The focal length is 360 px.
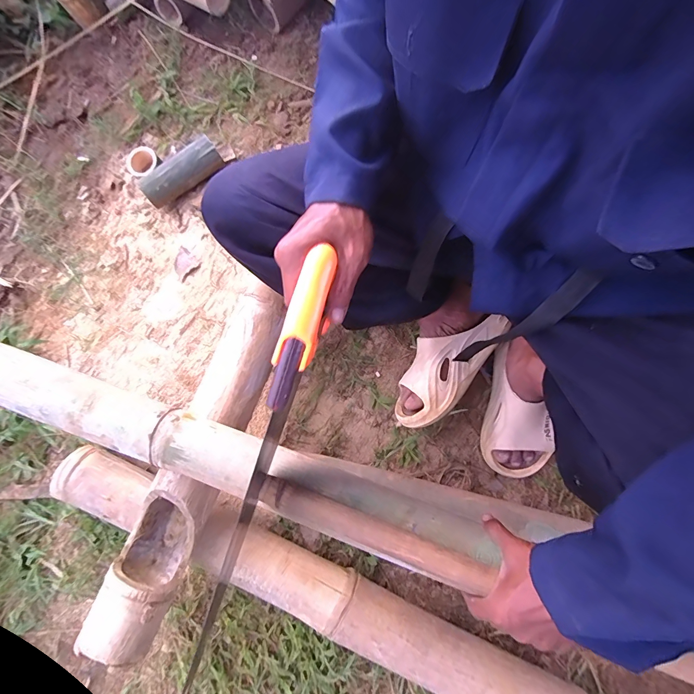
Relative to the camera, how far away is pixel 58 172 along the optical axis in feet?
2.529

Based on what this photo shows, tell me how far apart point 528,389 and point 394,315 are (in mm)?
231

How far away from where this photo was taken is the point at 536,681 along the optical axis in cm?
48.5

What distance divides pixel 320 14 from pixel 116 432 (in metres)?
0.918

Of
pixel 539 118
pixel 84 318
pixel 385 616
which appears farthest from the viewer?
pixel 84 318

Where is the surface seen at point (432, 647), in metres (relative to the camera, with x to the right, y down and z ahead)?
(0.117, 0.412, 0.492)

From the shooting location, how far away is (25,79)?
2.583 ft

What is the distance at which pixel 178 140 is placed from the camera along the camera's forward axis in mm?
758

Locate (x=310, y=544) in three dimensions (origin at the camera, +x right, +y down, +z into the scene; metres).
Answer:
(-0.061, 0.335, 0.610)

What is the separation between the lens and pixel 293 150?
0.440 meters

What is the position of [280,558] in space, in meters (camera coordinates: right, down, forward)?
(-0.099, 0.316, 0.537)

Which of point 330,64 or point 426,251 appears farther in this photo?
point 426,251

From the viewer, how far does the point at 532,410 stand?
1.808ft

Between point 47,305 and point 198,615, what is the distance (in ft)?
2.165

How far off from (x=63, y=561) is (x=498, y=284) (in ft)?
2.671

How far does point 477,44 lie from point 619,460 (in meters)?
0.367

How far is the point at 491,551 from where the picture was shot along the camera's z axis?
1.296 ft

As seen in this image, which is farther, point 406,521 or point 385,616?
point 385,616

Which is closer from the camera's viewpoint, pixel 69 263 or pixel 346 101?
pixel 346 101

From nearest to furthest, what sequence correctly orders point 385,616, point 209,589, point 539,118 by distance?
1. point 539,118
2. point 385,616
3. point 209,589

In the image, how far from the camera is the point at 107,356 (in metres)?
0.703

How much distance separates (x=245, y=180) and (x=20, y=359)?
1.219 ft

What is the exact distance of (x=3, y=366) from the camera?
457 millimetres
